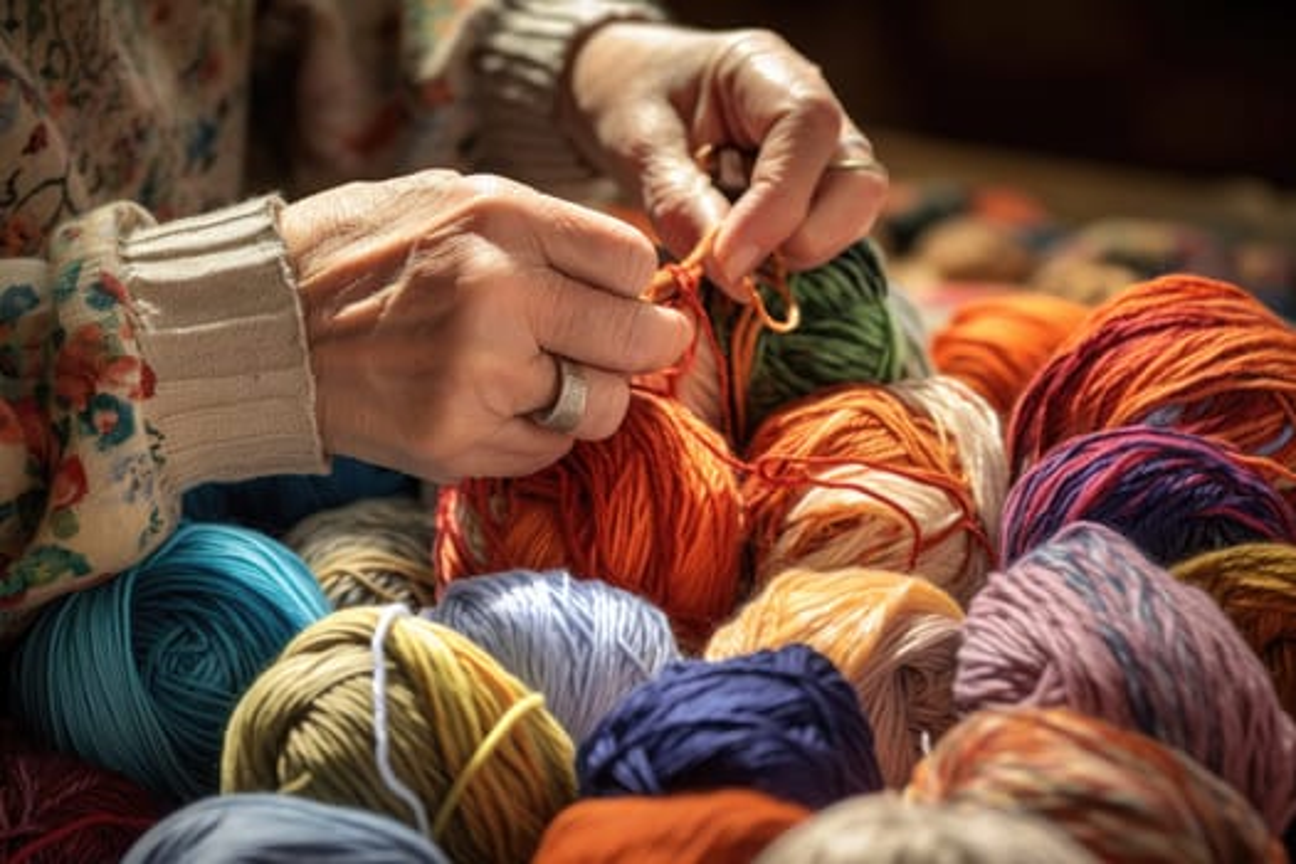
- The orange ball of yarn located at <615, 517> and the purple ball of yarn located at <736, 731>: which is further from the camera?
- The orange ball of yarn is farther.
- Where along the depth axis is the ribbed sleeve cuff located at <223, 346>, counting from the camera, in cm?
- Maybe 66.2 cm.
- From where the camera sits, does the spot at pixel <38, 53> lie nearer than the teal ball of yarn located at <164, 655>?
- no
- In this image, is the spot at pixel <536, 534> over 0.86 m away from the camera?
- no
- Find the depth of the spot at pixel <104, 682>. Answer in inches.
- Depth: 26.0 in.
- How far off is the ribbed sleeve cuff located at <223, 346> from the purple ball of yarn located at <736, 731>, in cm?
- 19.7 cm
